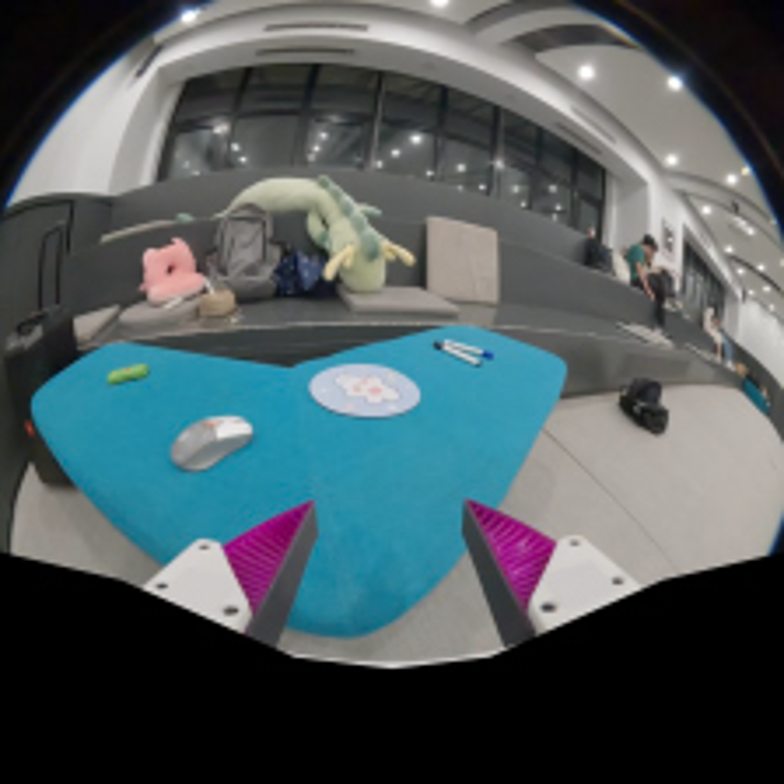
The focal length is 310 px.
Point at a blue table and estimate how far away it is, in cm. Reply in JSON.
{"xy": [421, 474], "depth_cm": 37.1}
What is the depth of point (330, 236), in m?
1.153
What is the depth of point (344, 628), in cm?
19.8
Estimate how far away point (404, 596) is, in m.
0.223
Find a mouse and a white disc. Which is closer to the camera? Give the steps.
Mouse: pixel (211, 442), depth ≈ 33.5 cm
White disc: pixel (355, 390), depth ≈ 54.3 cm
Compare the depths: 33.5 < 54.3
Closer: mouse
